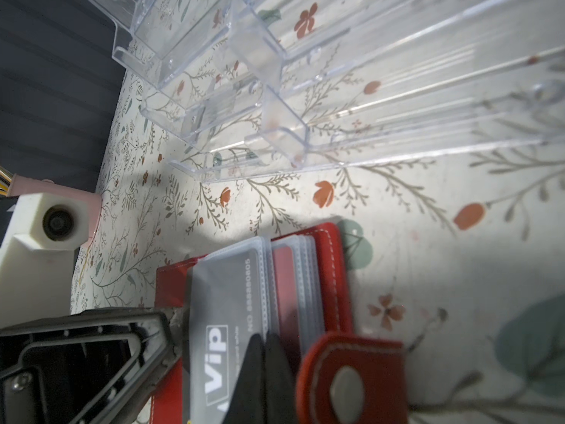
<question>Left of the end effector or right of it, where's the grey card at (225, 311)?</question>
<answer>left</answer>
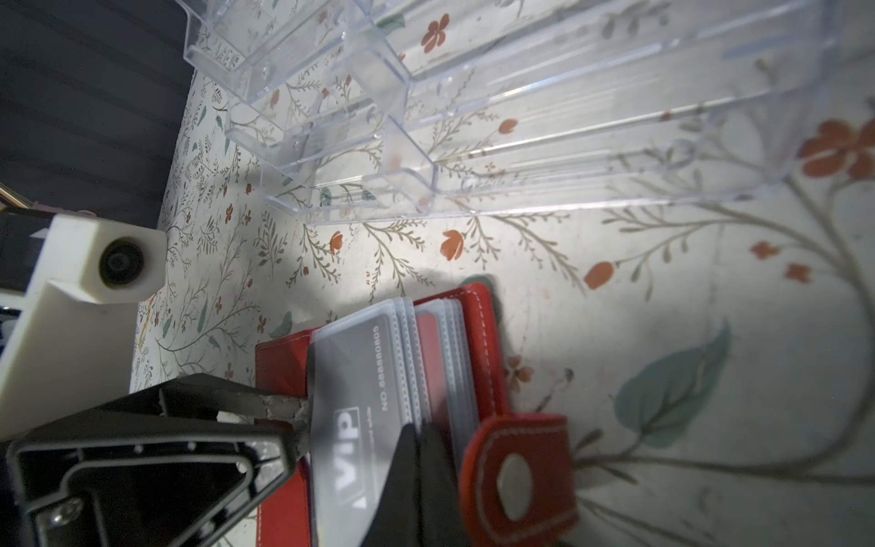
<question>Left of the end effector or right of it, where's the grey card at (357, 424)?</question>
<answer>left</answer>
